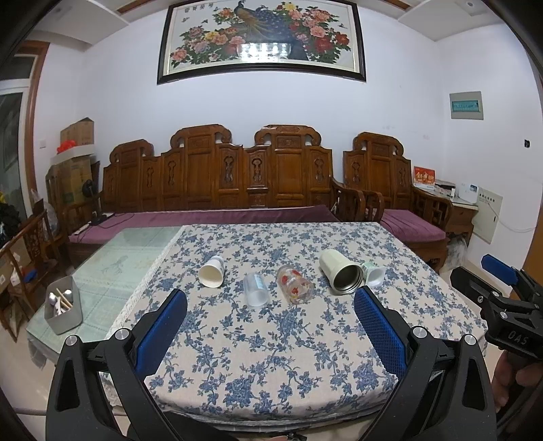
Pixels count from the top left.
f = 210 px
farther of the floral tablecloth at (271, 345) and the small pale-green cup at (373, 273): The small pale-green cup
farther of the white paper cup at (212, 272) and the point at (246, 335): The white paper cup at (212, 272)
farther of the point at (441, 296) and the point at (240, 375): The point at (441, 296)
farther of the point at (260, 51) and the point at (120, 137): The point at (120, 137)
